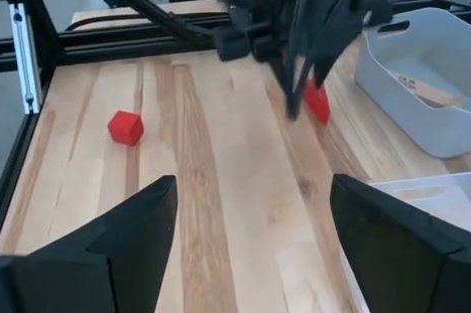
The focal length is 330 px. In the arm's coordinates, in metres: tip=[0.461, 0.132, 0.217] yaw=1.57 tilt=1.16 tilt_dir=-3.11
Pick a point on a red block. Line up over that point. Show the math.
Red block: pixel (318, 105)
Where the gripper would land: below the image
Offset right in the image ≈ 0.098 m
Offset up in the image ≈ 0.266 m
Image right, in the arm's axes = (cos(yaw), sin(yaw)) = (cos(1.57), sin(1.57)) = (0.001, 1.000)
Image up, in the arm's axes = (-sin(yaw), cos(yaw)) = (-1.000, 0.001)
Move = offset right * image right + offset up * image up = 0.098 * (0.001, 1.000) + 0.266 * (-1.000, 0.001) = (-0.266, 0.098) m
New position = tip + move = (0.461, 0.132) + (-0.266, 0.098) = (0.195, 0.230) m
Distance to move = sqrt((-0.266)^2 + 0.098^2) = 0.283 m
Lined up before the move (within 0.02 m)? 0.283 >= 0.02, so no
